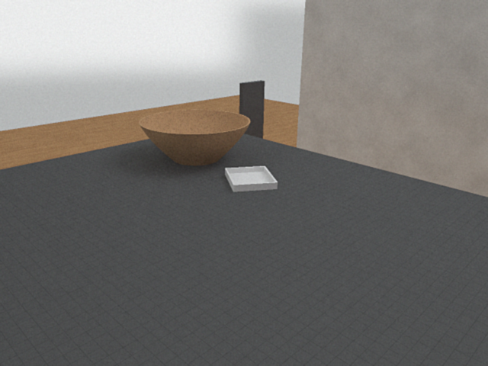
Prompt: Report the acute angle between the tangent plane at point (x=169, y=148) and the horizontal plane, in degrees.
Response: 51 degrees

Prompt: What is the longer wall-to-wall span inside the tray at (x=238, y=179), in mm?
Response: 66 millimetres

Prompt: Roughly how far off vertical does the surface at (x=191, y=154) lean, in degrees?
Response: 41 degrees

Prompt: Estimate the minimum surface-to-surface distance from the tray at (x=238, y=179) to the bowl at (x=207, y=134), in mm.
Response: 33 millimetres

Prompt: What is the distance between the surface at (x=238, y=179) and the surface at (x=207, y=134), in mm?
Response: 78 millimetres

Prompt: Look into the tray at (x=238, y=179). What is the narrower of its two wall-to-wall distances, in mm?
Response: 57 millimetres

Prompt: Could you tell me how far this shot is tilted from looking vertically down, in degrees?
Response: 69 degrees

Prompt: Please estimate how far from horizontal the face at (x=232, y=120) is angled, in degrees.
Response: 60 degrees

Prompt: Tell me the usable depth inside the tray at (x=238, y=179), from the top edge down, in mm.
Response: 8 millimetres

